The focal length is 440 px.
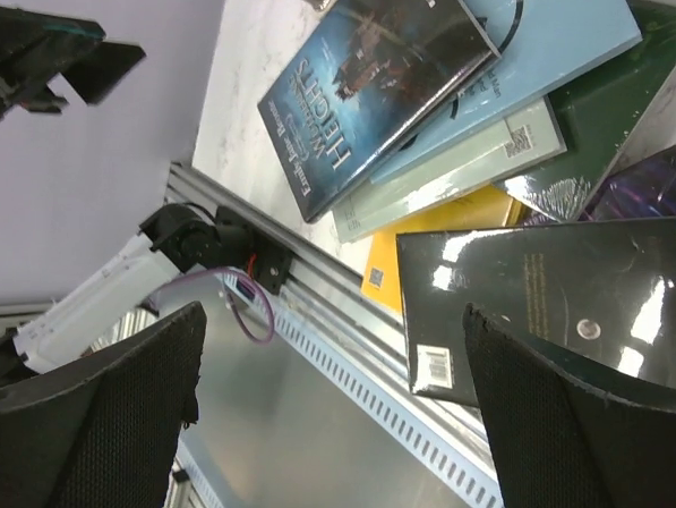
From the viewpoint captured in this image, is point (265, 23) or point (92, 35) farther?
point (265, 23)

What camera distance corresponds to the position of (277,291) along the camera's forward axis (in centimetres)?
61.7

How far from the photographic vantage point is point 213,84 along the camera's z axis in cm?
75.1

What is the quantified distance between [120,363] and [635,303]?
0.996ft

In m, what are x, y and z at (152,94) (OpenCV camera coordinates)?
(-0.335, -0.287, 0.788)

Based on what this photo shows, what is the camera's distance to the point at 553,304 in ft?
1.034

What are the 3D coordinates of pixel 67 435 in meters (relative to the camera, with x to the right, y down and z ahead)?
(-0.045, 0.030, 0.073)

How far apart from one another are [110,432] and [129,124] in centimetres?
81.5

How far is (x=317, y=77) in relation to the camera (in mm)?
404

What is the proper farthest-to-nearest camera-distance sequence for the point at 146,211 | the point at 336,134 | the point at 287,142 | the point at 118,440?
1. the point at 146,211
2. the point at 287,142
3. the point at 336,134
4. the point at 118,440

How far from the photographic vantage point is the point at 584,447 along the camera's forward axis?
75 mm

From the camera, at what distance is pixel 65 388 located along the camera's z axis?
0.079 meters

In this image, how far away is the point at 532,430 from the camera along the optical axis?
9.5 cm

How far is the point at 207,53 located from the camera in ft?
2.704

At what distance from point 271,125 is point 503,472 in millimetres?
405

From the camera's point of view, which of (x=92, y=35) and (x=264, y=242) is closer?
(x=92, y=35)

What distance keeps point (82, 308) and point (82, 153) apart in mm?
354

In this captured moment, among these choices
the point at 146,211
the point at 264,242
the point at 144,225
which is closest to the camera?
the point at 144,225

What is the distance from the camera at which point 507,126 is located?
32.4 centimetres

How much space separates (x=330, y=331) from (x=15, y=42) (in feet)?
1.346

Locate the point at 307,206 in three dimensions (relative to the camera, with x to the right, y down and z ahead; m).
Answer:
(-0.029, -0.045, 0.419)

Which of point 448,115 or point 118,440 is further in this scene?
point 448,115

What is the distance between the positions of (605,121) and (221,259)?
0.472 metres
